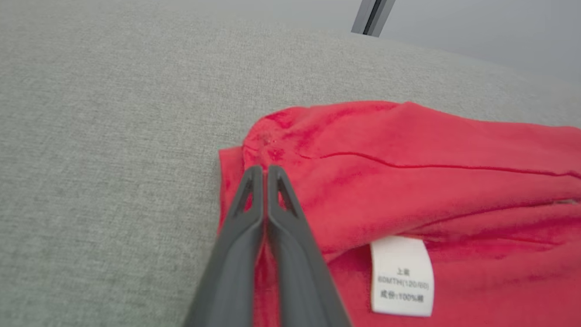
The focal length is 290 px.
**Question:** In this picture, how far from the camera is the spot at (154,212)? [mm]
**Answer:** 130 mm.

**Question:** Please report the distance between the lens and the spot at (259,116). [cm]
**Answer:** 19.0 cm.

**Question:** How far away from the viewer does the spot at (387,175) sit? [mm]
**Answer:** 152 mm.

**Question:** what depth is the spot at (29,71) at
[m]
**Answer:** 0.180 m.

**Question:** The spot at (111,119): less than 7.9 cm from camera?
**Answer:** No.

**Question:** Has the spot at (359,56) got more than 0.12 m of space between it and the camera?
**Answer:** Yes.

